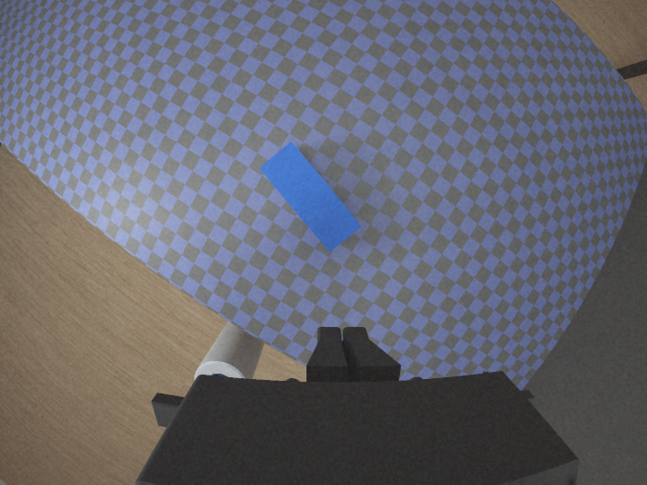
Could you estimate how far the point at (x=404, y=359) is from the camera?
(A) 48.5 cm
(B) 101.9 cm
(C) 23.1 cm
A
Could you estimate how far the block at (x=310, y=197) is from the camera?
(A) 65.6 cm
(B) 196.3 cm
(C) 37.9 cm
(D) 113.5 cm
C
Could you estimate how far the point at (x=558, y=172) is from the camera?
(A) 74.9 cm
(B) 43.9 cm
B
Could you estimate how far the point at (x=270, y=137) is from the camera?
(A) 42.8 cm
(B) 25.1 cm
A
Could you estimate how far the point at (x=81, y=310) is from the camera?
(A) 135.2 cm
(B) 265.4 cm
A
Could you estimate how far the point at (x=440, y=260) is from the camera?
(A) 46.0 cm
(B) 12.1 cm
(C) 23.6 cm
A
